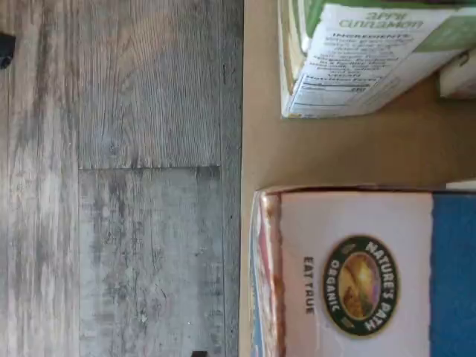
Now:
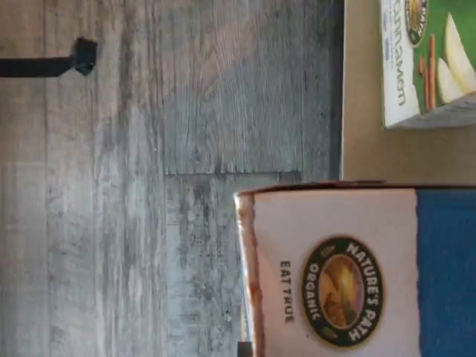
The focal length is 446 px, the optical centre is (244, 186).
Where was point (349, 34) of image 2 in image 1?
[247, 21]
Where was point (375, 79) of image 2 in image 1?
[273, 66]
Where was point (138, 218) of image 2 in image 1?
[51, 214]
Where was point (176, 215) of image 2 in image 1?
[90, 211]
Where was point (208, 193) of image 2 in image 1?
[124, 188]
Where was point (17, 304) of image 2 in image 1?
out of view
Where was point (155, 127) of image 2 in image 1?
[71, 120]
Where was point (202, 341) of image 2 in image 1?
[116, 343]
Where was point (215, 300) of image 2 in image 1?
[129, 300]
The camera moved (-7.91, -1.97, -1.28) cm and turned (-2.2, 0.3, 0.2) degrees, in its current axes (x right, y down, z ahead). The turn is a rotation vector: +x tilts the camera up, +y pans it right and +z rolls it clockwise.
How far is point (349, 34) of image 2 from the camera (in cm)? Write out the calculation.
Match in image 1: (247, 21)
Lens distortion: small
With the camera's turn undone = (247, 21) rotated by (2.2, -0.3, -0.2) degrees = (244, 1)
Parallax in x = 244 − 349 = -105 px
Pixels from centre = 244 − 244 = 0 px
Depth = (focal length × move right − pixels from centre × move ahead) ÷ parallax = (446 × (-7.91) − 0 × (-1.28)) ÷ (-105) = (-3527.86 − 0) ÷ (-105) = -3527.86 ÷ (-105) = 33.6 cm
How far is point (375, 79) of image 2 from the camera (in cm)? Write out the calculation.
Match in image 1: (273, 66)
Lens distortion: small
With the camera's turn undone = (273, 66) rotated by (2.2, -0.3, -0.2) degrees = (271, 47)
Parallax in x = 271 − 375 = -104 px
Pixels from centre = 271 − 244 = 27 px
Depth = (focal length × move right − pixels from centre × move ahead) ÷ parallax = (446 × (-7.91) − 27 × (-1.28)) ÷ (-104) = (-3527.86 − (-34.56)) ÷ (-104) = -3493.3 ÷ (-104) = 33.6 cm
